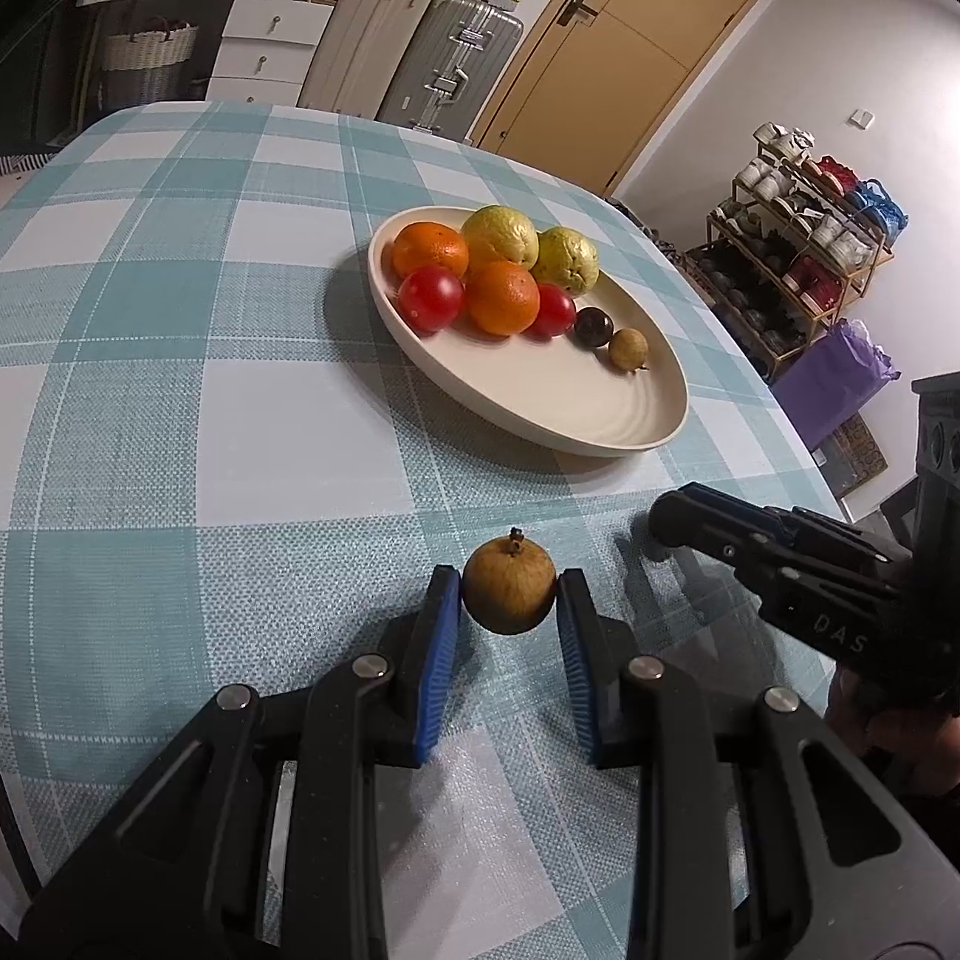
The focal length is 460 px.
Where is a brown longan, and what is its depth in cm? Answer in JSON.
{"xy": [510, 595], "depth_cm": 12.9}
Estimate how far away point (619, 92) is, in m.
1.973
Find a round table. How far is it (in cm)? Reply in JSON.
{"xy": [152, 414], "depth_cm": 14.1}
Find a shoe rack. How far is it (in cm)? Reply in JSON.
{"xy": [802, 244], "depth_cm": 153.5}
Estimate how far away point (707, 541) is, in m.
0.202
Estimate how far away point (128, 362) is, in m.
0.145
